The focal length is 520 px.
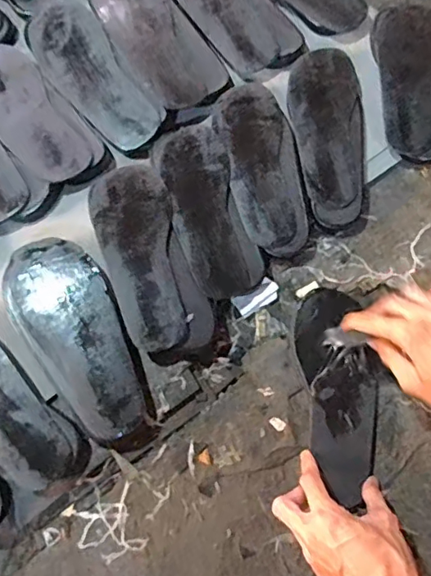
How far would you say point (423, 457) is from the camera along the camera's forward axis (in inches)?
22.03

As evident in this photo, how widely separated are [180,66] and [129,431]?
1.551 ft

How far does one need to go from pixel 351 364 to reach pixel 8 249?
16.39 inches

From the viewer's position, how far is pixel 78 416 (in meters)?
0.543

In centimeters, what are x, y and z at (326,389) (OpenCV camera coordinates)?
(12.3, 11.2, 56.9)

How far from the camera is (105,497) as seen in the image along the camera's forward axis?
21.61 inches

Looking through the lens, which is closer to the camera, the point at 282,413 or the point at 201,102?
the point at 282,413

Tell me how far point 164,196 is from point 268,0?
34.7 cm

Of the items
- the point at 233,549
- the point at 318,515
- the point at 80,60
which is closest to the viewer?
the point at 318,515

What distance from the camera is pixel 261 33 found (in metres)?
0.720

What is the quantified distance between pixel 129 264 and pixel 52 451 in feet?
0.685

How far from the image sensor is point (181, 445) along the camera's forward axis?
21.96 inches

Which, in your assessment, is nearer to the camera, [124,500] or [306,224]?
[124,500]

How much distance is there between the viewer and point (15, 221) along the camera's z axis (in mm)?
620

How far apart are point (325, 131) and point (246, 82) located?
0.438ft

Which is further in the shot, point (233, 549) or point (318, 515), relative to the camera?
point (233, 549)

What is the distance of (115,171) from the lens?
63.5cm

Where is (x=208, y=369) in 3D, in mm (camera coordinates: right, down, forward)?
(-8, 93, 592)

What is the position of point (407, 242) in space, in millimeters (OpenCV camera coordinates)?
(241, -57, 645)

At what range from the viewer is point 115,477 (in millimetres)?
552

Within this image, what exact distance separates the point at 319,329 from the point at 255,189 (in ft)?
0.618

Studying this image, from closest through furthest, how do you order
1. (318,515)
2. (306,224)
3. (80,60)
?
(318,515)
(306,224)
(80,60)

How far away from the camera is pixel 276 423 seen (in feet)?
1.873
